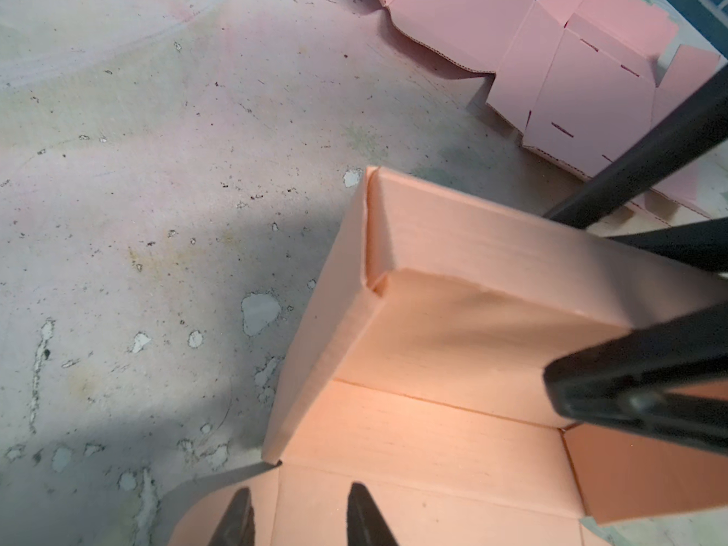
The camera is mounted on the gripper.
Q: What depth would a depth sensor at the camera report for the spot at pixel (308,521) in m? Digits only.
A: 0.143
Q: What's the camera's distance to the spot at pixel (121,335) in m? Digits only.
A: 0.144
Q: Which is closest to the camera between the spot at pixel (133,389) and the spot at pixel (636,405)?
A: spot at pixel (636,405)
